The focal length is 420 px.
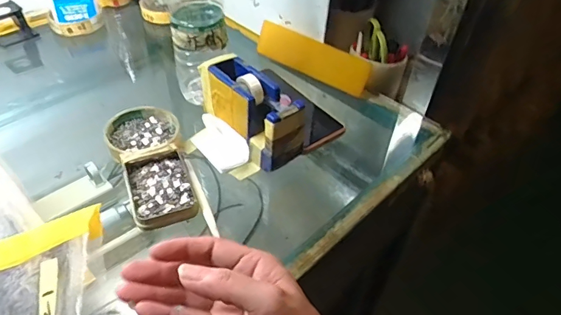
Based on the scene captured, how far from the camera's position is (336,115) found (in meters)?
0.70

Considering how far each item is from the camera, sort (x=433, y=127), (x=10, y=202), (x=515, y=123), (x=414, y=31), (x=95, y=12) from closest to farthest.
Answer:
(x=10, y=202) → (x=433, y=127) → (x=414, y=31) → (x=95, y=12) → (x=515, y=123)

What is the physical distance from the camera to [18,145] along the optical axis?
79.3cm

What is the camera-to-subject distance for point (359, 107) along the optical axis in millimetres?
611

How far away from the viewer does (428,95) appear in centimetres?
56.5

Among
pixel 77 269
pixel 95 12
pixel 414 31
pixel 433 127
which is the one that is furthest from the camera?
pixel 95 12

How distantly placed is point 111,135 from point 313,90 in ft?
1.09

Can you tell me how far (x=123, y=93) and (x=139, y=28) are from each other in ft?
0.46

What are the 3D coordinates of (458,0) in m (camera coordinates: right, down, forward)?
(0.198, -0.175, 0.469)

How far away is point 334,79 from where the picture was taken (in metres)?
0.59

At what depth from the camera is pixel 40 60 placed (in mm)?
708

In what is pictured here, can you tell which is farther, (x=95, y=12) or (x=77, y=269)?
(x=95, y=12)

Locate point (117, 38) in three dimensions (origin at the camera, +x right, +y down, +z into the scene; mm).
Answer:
(-321, -235, 828)

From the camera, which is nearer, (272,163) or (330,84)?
(272,163)

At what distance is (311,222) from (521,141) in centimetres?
72.1

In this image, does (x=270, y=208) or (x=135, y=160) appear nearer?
(x=135, y=160)

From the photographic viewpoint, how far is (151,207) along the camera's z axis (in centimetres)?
41.7

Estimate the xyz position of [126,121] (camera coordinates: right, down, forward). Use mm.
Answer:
(-187, -44, 513)

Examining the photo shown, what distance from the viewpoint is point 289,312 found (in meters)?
0.25

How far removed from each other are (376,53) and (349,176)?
20.9cm

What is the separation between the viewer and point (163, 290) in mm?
280

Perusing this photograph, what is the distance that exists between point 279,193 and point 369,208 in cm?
25.4

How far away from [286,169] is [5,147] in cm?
52.5
